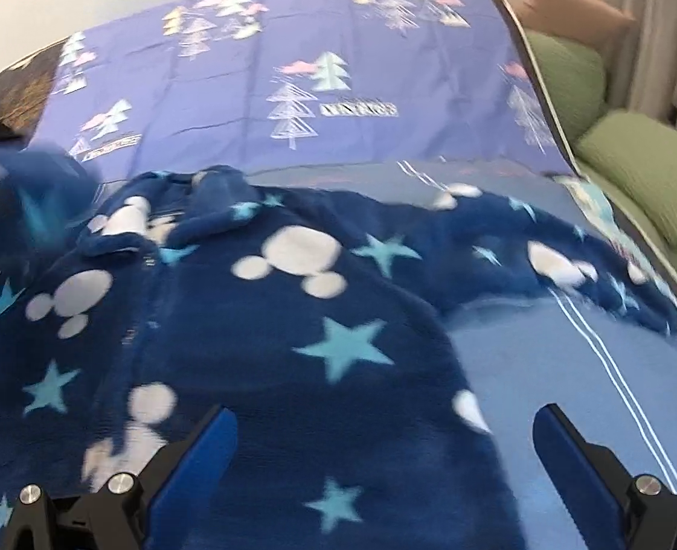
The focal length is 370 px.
Operator: How far into the scene is the point at (651, 105), counting from the camera? [cm] Just the number.
Robot: 79.8
Operator: Which has the larger distance to the camera, the point at (463, 514) or the point at (295, 329)?
Robot: point at (295, 329)
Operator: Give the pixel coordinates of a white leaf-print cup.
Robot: no white leaf-print cup visible
Operator: Locate the purple cover and estimate the distance from the camera (cm).
Robot: (293, 70), 78.8 centimetres
